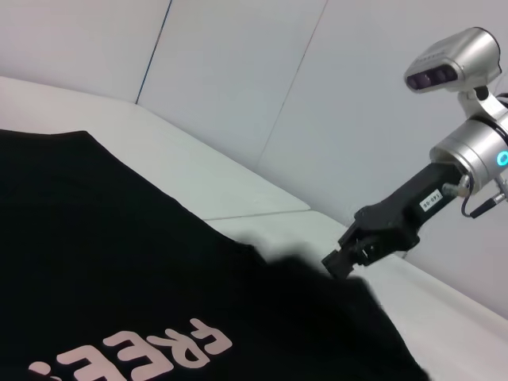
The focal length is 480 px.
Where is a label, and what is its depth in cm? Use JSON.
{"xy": [434, 198], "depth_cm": 49.0}
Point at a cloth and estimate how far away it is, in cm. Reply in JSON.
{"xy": [122, 289], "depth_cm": 43.6}
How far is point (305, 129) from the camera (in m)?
1.010
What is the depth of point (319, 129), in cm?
99.4
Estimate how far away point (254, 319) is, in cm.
47.6
